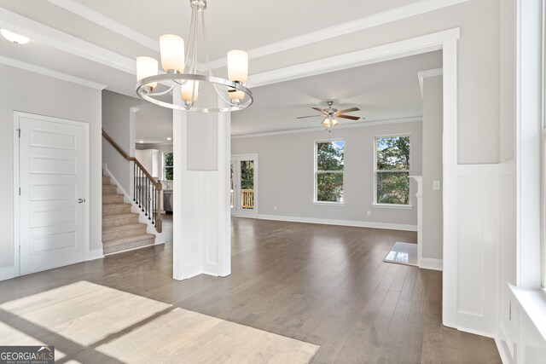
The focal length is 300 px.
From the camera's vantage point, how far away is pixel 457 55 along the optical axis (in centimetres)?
240

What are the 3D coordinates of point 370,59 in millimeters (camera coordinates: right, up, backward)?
(927, 1166, -2803)

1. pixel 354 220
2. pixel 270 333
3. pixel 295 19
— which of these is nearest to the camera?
pixel 270 333

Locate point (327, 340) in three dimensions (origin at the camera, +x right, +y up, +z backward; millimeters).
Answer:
(406, -1190, -2215)

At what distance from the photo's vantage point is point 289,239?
20.0 ft

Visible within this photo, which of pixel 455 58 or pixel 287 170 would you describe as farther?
pixel 287 170

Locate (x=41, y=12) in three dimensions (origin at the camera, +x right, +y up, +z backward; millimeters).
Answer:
(-1899, 1392, -2422)

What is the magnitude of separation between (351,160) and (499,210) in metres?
5.83

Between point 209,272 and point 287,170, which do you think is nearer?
point 209,272

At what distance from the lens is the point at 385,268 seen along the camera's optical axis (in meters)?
4.08

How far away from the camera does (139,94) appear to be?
1973 mm

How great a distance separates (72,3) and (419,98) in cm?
534

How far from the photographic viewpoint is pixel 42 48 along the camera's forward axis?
10.5 feet

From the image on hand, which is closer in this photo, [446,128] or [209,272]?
[446,128]

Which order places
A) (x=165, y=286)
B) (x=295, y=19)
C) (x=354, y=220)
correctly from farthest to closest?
(x=354, y=220) > (x=165, y=286) > (x=295, y=19)

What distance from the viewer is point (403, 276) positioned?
3740 mm

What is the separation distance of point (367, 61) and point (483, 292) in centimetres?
222

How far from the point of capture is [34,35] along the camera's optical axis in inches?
94.4

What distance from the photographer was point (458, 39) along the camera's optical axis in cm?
241

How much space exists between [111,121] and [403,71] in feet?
18.2

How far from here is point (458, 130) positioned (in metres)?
2.41

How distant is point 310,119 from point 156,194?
3.97 meters

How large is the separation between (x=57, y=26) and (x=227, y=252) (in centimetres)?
283
